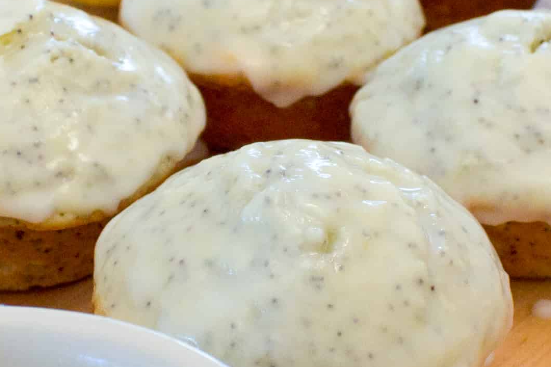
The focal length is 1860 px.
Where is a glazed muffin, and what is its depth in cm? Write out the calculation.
Location: (316, 286)
Opposite edges: (116, 218), (494, 345)
Size in the image = √((494 - 116)² + (345 - 218)²) = 399 px
Real size ≈ 7.5 cm
Distance from the camera = focal length × real size / size in the image = 1860 × 7.5 / 399 = 35.0 cm
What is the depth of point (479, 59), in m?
0.406
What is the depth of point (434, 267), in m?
0.353
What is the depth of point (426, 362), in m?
0.347
